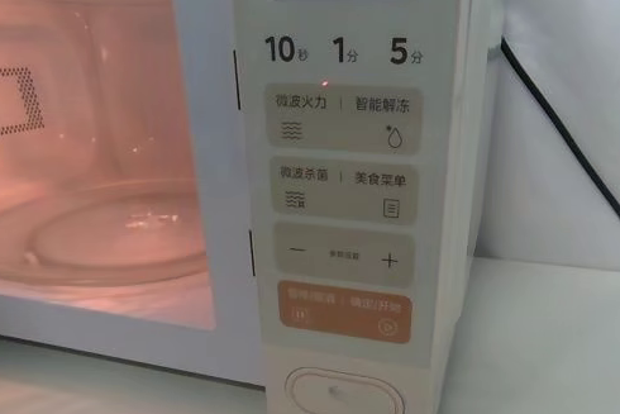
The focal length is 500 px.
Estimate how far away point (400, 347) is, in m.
0.212
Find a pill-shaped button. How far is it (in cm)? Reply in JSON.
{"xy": [344, 399], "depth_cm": 23.3}
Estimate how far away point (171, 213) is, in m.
0.446
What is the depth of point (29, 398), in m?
0.293
